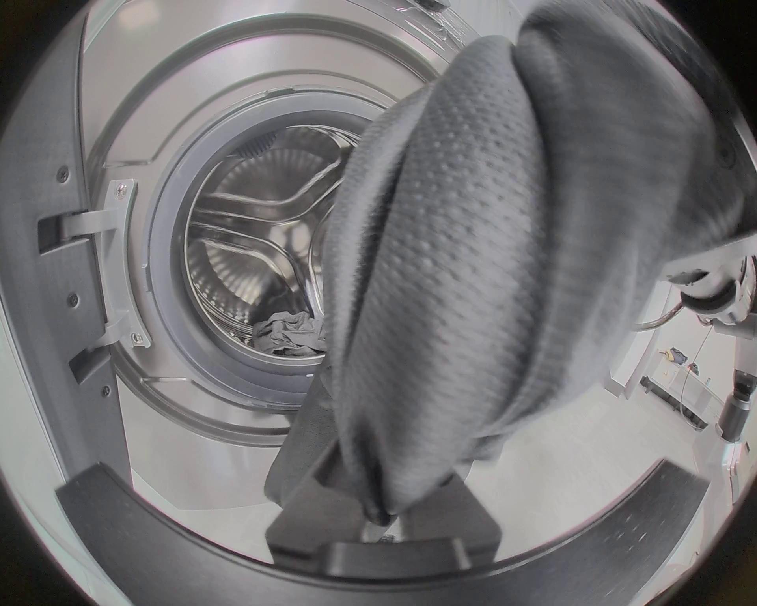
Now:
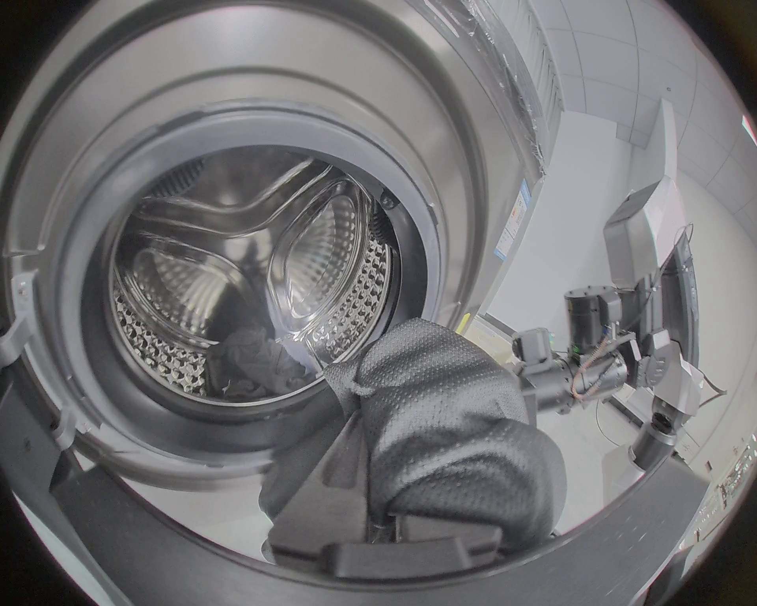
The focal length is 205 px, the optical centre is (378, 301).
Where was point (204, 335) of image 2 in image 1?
[247, 322]
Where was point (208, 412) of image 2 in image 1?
[255, 360]
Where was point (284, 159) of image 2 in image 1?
[317, 161]
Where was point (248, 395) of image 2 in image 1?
[294, 354]
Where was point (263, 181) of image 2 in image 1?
[302, 179]
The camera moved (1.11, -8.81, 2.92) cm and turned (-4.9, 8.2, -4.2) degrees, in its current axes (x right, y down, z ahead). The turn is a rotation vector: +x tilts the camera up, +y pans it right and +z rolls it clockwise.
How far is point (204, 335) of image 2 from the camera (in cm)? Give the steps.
Match in image 1: (247, 322)
Lens distortion: too large to triangulate
Depth ≈ 35.6 cm
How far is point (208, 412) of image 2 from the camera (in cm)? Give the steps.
Match in image 1: (255, 360)
Lens distortion: too large to triangulate
Depth ≈ 18.1 cm
